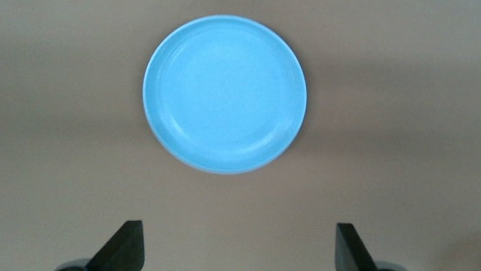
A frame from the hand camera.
How far should I advance the hand so its fingertips are level with the blue plate at (225,93), in cm? A rough figure will do. Tell me briefly.
26 cm in the pointing direction.
Would you need to slide right to line up with the blue plate at (225,93)?
No
